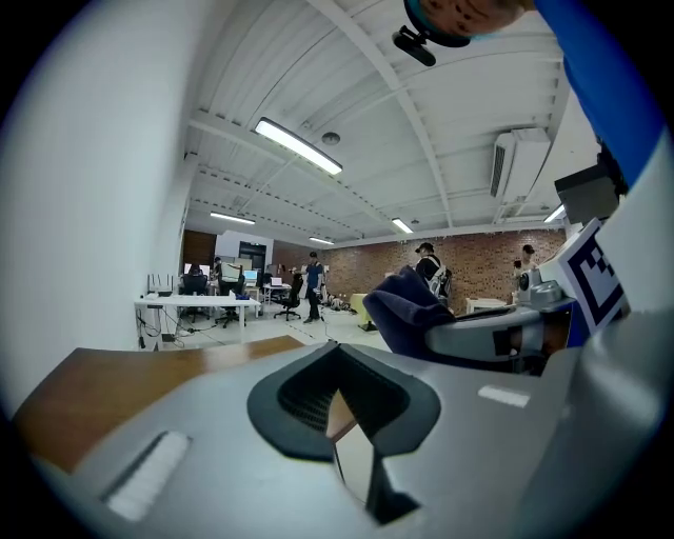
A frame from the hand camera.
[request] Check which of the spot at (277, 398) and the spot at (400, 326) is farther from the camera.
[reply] spot at (400, 326)
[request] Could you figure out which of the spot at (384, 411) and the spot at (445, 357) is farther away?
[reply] spot at (445, 357)
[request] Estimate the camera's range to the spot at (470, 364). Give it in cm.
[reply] 9.5
